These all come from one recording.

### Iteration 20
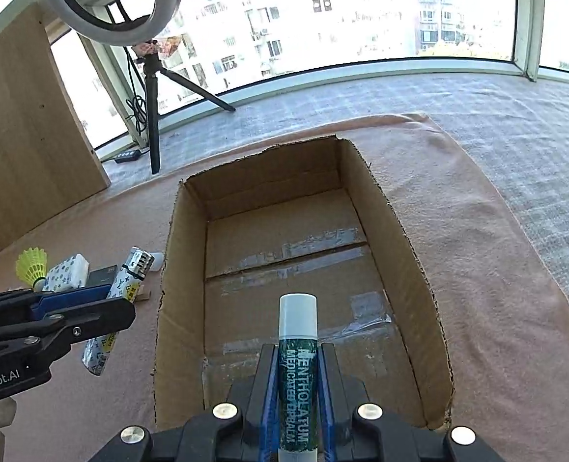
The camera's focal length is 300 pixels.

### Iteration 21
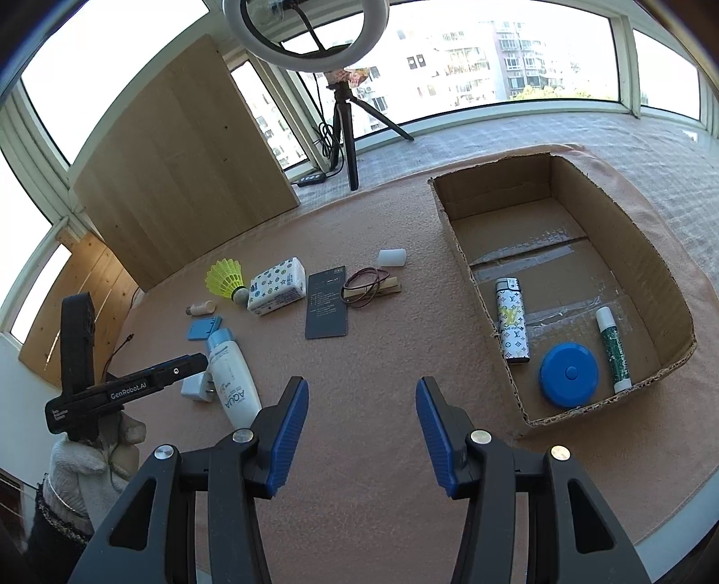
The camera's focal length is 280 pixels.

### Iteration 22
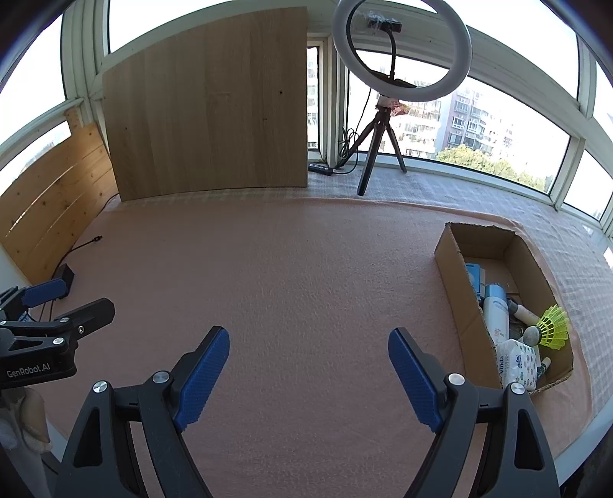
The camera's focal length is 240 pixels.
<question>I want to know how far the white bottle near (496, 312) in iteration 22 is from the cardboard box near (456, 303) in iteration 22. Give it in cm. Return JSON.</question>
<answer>{"answer_cm": 6.0}</answer>
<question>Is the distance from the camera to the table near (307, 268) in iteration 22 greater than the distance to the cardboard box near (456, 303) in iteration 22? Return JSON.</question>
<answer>{"answer": true}</answer>
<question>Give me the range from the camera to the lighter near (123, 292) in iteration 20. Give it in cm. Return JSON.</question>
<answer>{"answer_cm": 15.4}</answer>
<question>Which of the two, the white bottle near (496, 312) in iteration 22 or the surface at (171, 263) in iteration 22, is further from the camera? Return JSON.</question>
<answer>{"answer": "surface at (171, 263) in iteration 22"}</answer>
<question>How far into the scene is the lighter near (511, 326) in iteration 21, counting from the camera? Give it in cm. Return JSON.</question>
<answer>{"answer_cm": 19.7}</answer>
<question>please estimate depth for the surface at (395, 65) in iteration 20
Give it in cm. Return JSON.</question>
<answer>{"answer_cm": 53.4}</answer>
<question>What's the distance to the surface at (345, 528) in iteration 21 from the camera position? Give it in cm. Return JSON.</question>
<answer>{"answer_cm": 17.0}</answer>
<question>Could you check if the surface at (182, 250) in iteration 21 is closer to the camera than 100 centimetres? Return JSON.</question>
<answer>{"answer": true}</answer>
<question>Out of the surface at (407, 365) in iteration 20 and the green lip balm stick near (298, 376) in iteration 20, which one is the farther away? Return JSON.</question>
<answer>{"answer": "surface at (407, 365) in iteration 20"}</answer>
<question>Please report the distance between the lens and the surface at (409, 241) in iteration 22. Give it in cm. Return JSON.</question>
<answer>{"answer_cm": 36.7}</answer>
